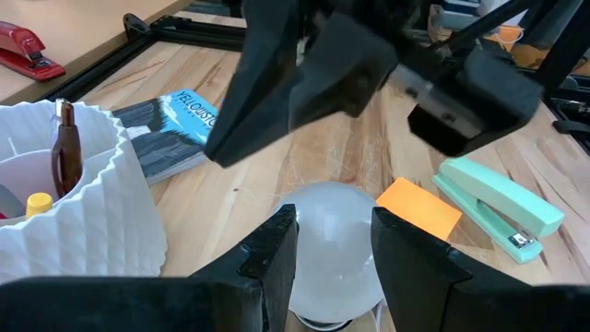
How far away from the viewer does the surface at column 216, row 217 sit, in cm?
approximately 29.0 centimeters

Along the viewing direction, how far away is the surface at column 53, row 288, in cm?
approximately 3.4 centimeters

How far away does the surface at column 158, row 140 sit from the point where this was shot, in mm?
approximately 350 millimeters

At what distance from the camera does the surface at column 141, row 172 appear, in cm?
approximately 20.4 centimeters

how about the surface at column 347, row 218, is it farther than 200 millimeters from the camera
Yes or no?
no

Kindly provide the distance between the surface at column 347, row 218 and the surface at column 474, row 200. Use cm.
approximately 25.1 centimeters

